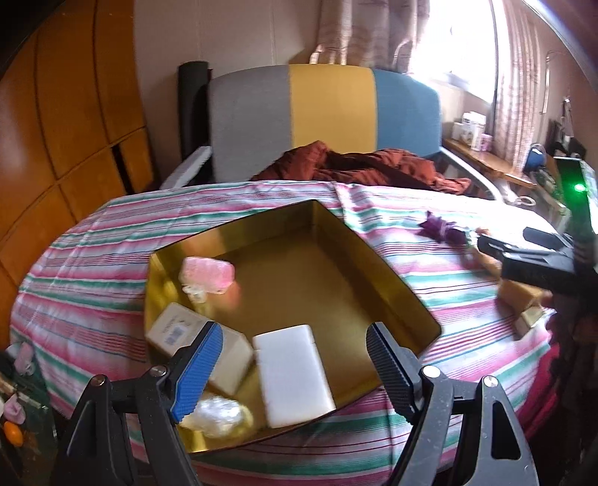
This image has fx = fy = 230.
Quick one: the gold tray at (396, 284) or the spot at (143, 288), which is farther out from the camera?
the spot at (143, 288)
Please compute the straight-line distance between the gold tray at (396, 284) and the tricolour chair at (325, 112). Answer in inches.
35.4 inches
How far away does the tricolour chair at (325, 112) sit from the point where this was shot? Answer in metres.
0.842 metres
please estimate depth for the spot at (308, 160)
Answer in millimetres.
612 millimetres
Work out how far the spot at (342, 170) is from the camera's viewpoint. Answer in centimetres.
63.4 centimetres
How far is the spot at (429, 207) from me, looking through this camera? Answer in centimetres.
45.2 centimetres
